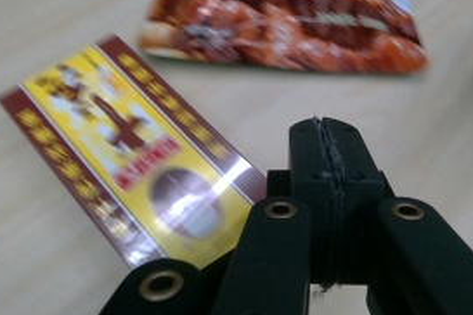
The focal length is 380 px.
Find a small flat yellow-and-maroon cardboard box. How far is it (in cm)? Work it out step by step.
Pixel: (123, 158)
Edges: (81, 201), (193, 109)
Apparent size = sqrt((193 - 81)^2 + (201 - 109)^2) = 145 px
Real size: about 5.7 cm
Depth = focal length * real size / apparent size = 380 * 5.7 / 145 = 14.9 cm
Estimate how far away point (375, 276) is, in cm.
7.6
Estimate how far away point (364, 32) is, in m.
0.22
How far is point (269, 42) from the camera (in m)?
0.21
